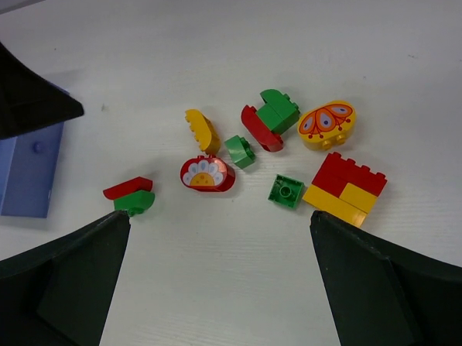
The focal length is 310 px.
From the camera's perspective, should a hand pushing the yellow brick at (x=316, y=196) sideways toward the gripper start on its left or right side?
right
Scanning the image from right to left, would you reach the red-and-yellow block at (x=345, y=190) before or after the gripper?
before
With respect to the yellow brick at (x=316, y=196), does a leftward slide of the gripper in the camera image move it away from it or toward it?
away from it
